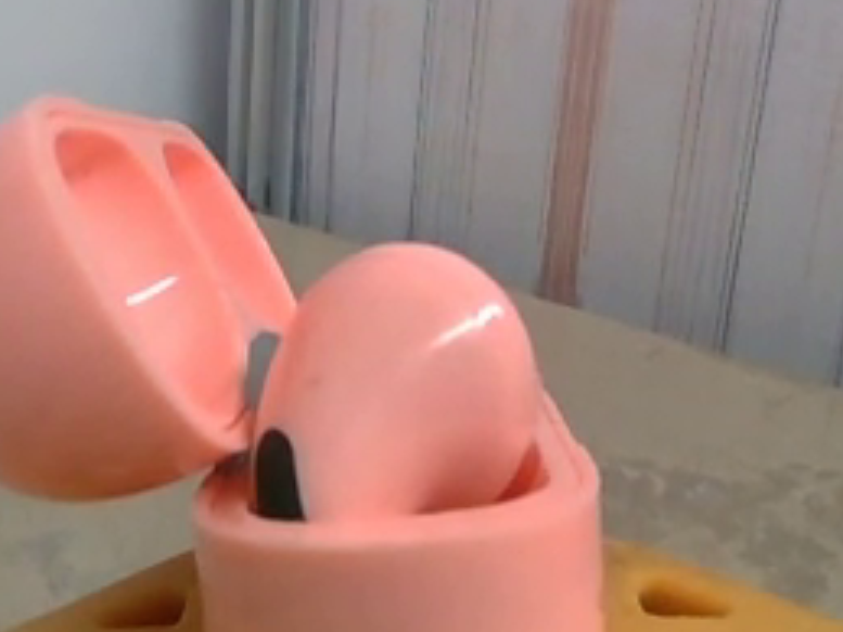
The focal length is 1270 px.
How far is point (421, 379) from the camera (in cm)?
6.5
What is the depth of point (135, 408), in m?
0.061
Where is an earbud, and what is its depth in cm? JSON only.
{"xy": [401, 392], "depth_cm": 6.5}
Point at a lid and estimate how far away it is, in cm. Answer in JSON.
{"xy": [92, 281], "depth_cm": 5.8}
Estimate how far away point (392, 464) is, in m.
0.064
